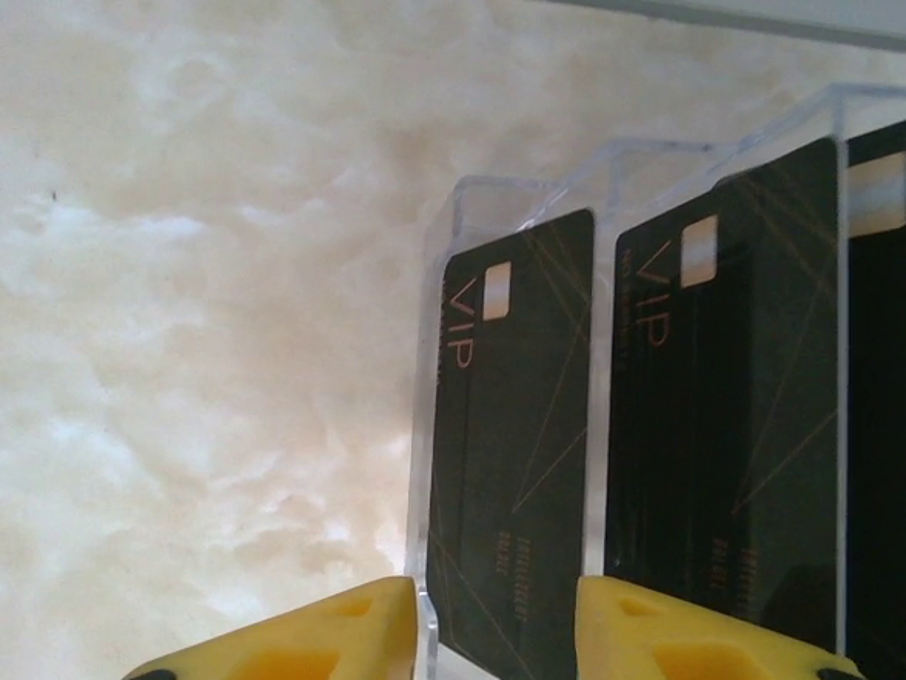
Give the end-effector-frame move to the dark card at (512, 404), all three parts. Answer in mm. 3 millimetres right, 17 millimetres up, 34 millimetres forward
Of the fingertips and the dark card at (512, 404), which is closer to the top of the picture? the dark card at (512, 404)
